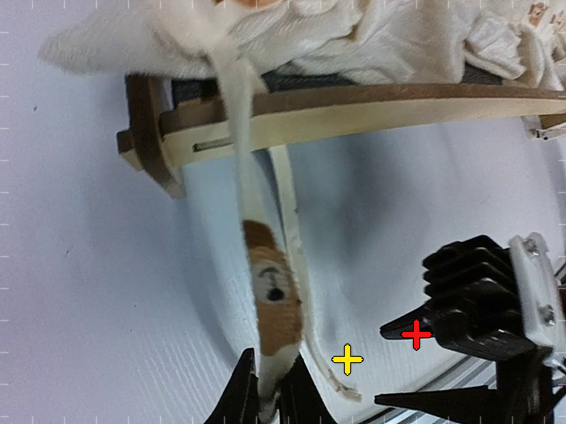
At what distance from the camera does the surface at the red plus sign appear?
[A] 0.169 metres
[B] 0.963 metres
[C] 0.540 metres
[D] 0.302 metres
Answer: [A]
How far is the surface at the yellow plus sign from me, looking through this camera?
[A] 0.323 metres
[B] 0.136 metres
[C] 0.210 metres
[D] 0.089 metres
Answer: [C]
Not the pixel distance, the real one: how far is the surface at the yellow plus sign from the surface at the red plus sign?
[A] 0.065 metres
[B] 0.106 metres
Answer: [A]
